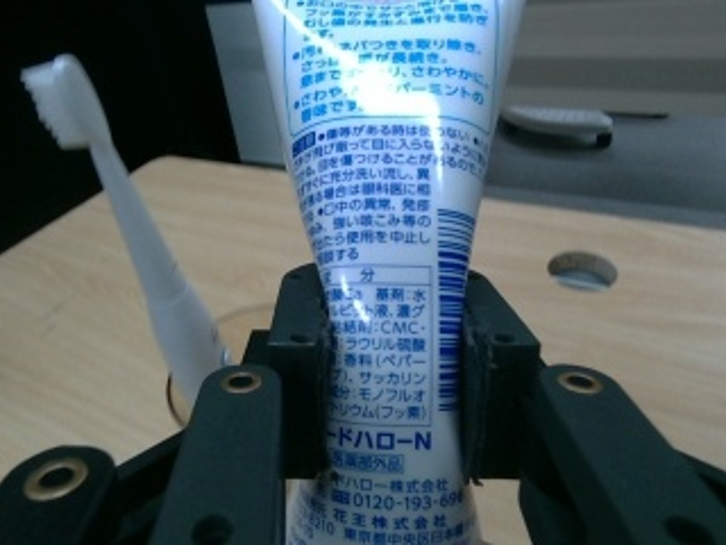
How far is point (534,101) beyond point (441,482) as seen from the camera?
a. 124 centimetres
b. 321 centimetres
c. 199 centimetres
a
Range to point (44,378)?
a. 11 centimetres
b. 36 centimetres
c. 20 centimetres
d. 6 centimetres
b
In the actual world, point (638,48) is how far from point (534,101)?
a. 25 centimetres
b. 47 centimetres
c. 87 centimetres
a
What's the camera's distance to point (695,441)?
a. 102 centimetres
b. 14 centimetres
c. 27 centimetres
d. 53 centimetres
c
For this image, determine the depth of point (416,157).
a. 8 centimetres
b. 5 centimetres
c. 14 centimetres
a
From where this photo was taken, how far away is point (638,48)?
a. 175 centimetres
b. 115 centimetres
b
